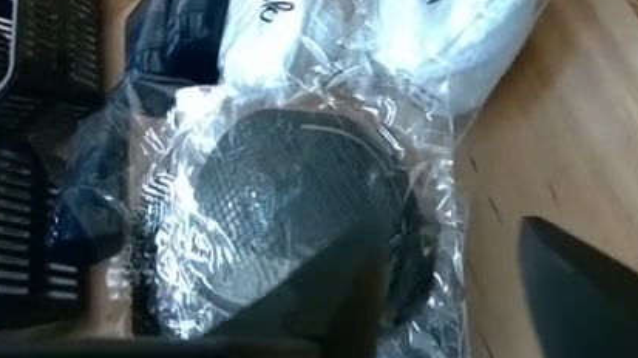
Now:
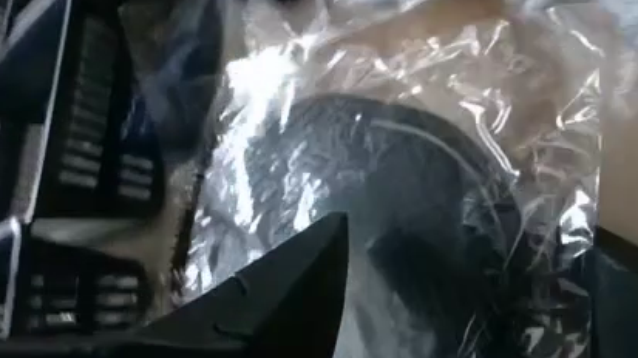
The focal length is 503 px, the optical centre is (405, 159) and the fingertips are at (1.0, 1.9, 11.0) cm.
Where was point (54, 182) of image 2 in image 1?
out of view
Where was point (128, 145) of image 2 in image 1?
[55, 251]
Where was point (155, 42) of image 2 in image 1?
[65, 159]
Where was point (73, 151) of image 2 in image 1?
[2, 266]
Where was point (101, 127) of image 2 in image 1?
[25, 241]
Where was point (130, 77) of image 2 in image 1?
[45, 195]
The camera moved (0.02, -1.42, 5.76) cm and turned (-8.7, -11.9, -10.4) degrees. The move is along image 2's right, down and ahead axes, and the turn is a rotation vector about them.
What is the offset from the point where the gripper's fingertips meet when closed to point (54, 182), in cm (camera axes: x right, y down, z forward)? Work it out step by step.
In image 1: out of view, so can't triangulate
Depth ~ 19.0 cm
Right of the camera = (x - centre x) * depth / focal length = (54 - 405) * 19.0 / 503 = -13.3 cm
Down from the camera = (y - centre y) * depth / focal length = (182 - 159) * 19.0 / 503 = 0.9 cm
Offset = (right, down, depth) - fingertips = (-13.3, 0.9, 19.0) - (1.0, 1.9, 11.0) = (-14.3, -1.0, 8.0) cm
Between the fingers? no
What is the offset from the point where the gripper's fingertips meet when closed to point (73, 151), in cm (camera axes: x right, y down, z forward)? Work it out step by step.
In image 1: (2, 266)
Lens distortion: small
Without the rotation = (2, 266) rotated by (8.7, 11.9, 10.4) degrees = (149, 124)
Shift in x = 149 - 73 = 76 px
Pixels from centre = 149 - 405 = -256 px
Depth = (focal length * move right - pixels from centre * move ahead) / shift = (503 * 0.02 - (-256) * 5.76) / 76 = (10.06 - (-1474.56)) / 76 = 1484.62 / 76 = 19.5 cm
Right of the camera = (x - centre x) * depth / focal length = (73 - 405) * 19.5 / 503 = -12.9 cm
Down from the camera = (y - centre y) * depth / focal length = (151 - 159) * 19.5 / 503 = -0.3 cm
Offset = (right, down, depth) - fingertips = (-12.9, -0.3, 19.5) - (1.0, 1.9, 11.0) = (-13.9, -2.2, 8.5) cm
Between the fingers? no
